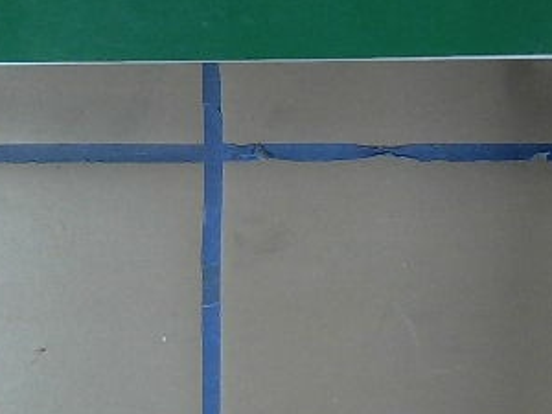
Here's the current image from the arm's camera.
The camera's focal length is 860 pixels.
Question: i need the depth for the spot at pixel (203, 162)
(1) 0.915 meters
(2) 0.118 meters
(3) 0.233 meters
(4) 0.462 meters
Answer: 4

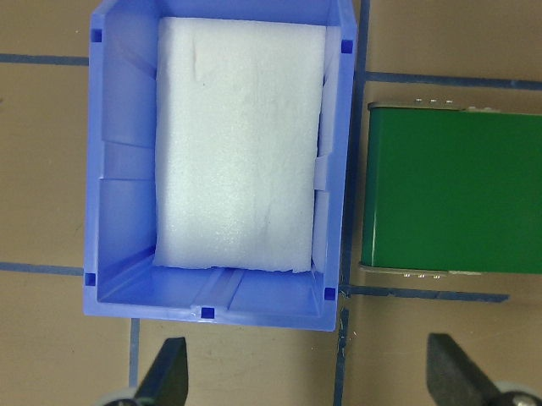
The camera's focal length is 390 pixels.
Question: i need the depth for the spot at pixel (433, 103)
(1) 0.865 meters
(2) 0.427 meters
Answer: 2

